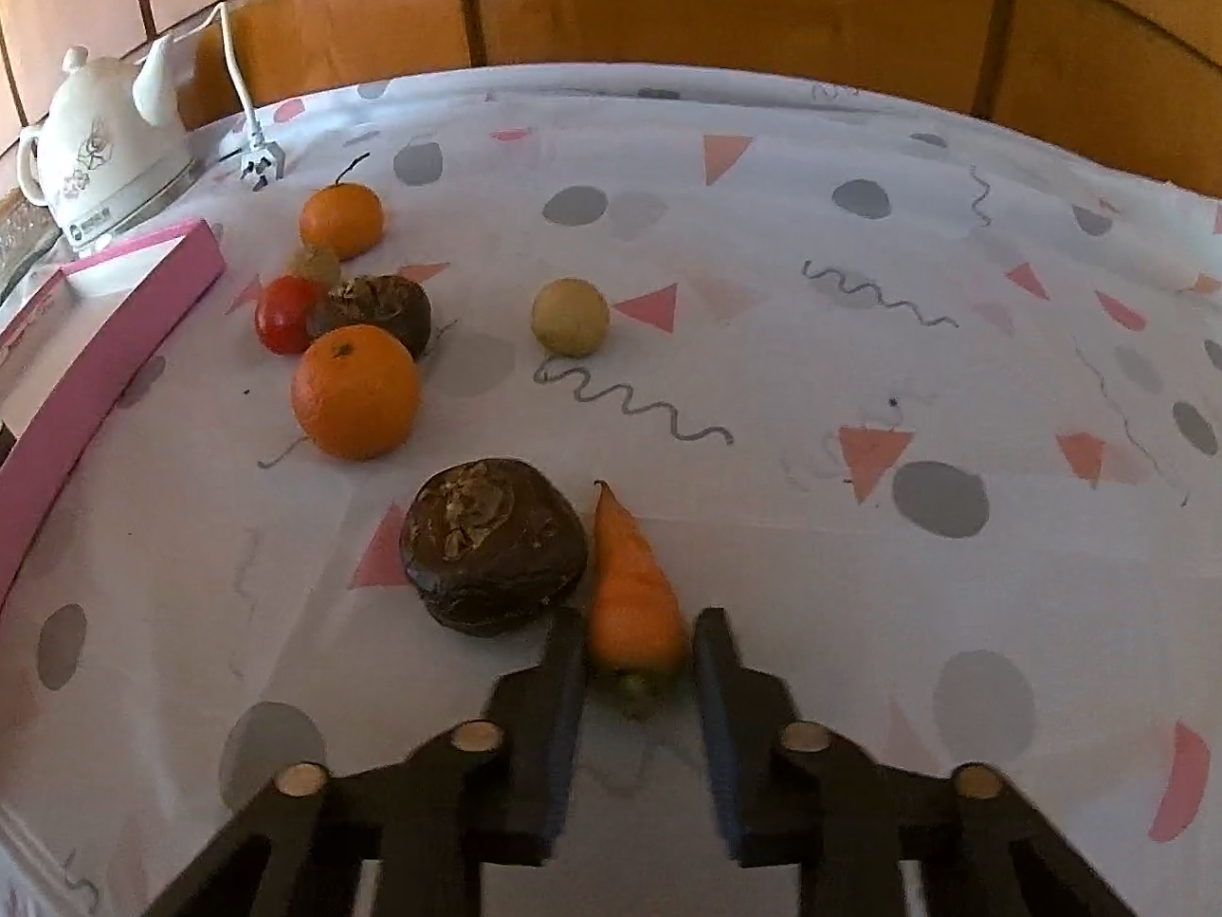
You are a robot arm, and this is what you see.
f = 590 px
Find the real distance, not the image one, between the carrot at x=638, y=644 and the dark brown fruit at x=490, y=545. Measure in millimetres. 37 millimetres
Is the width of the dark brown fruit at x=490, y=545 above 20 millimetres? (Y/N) Y
